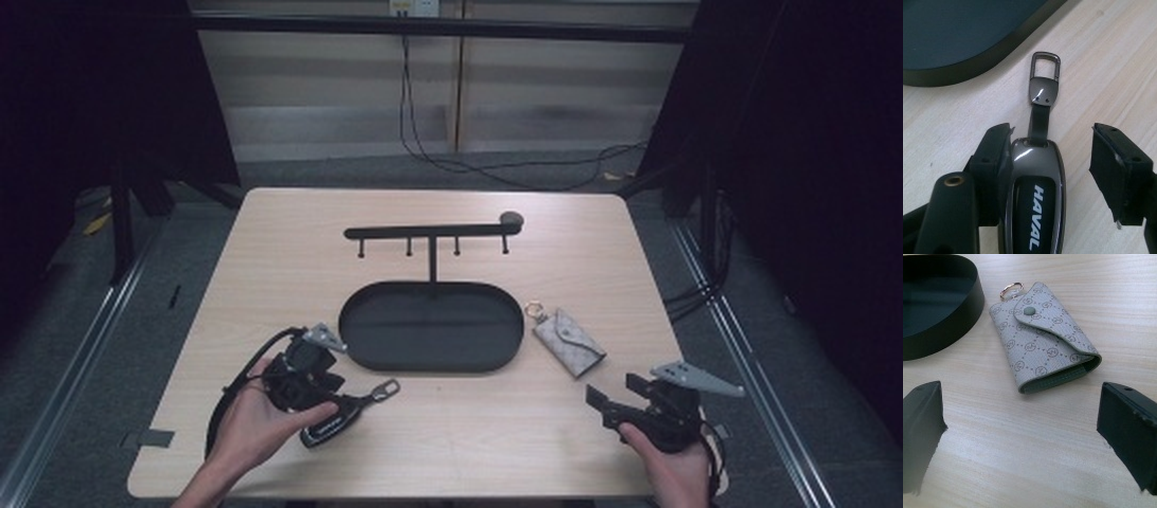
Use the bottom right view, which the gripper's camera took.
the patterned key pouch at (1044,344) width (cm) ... 5.9
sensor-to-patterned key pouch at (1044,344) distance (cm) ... 17.9
